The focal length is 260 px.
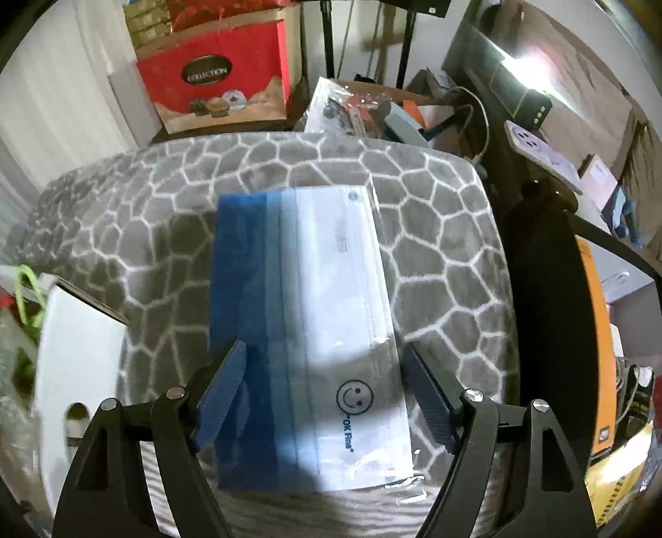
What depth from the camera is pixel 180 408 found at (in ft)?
0.206

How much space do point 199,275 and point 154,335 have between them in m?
0.047

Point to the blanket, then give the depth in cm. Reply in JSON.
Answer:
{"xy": [447, 257], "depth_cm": 14.4}

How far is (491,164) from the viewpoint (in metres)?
0.326

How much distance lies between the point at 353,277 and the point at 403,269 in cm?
3.1

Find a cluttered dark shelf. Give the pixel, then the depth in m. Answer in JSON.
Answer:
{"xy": [538, 289], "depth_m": 0.121}

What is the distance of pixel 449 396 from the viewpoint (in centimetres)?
7.2

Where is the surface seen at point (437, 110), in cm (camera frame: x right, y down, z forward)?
(27.3, -40.0, 48.3)

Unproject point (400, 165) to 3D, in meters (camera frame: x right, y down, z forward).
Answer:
(0.058, -0.084, 0.177)

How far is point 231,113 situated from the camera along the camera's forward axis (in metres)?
0.469

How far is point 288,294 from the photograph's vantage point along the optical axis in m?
0.126

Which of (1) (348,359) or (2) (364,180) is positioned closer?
(1) (348,359)

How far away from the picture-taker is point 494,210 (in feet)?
1.042

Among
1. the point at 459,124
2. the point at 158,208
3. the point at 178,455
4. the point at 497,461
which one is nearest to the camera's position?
the point at 178,455

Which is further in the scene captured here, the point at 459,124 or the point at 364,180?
the point at 459,124

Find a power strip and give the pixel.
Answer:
(542, 152)

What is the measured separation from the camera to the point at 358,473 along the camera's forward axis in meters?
0.091

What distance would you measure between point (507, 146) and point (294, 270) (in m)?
0.383

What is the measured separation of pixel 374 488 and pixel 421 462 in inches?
1.06

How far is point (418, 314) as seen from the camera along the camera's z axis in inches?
5.08
